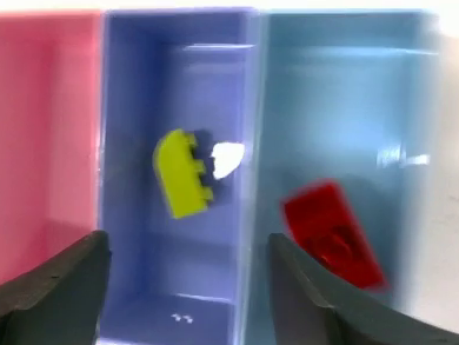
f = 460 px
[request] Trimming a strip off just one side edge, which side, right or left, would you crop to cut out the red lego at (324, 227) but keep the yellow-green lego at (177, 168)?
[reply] right
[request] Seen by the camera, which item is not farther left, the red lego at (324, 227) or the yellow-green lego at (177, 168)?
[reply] the red lego
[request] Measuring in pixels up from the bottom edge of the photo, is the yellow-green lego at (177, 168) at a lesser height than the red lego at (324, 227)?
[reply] no
